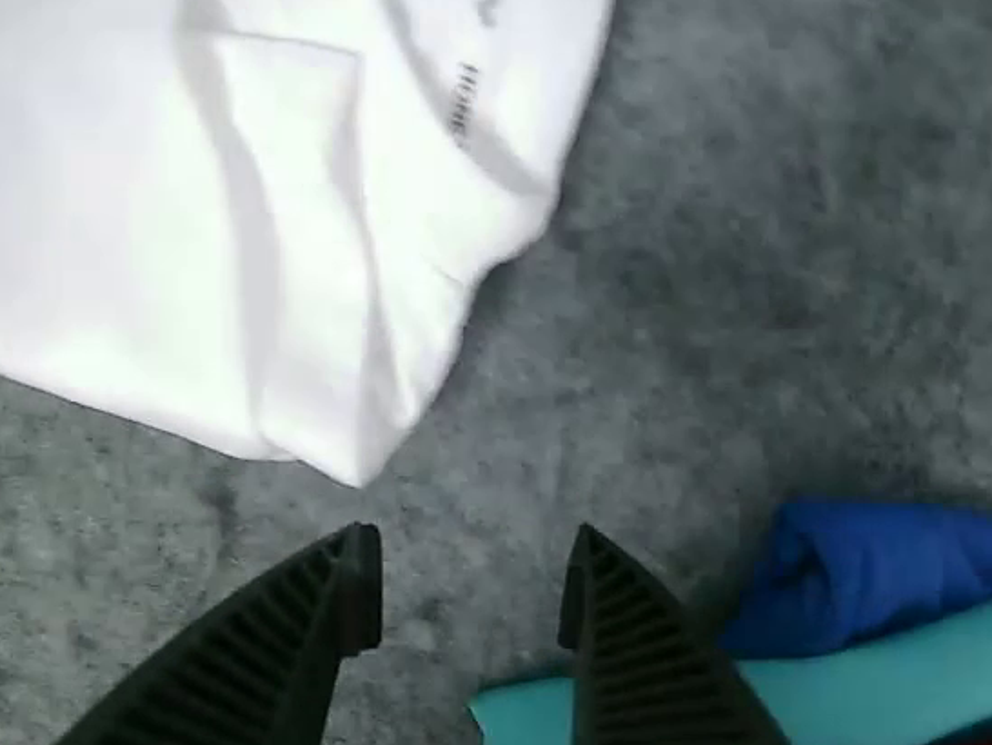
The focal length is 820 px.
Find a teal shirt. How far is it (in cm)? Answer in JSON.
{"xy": [856, 696], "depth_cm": 17.3}
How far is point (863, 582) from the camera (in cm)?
17.4
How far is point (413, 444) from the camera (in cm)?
19.7
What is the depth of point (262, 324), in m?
0.149
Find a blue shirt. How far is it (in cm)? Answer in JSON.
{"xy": [874, 569], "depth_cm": 17.5}
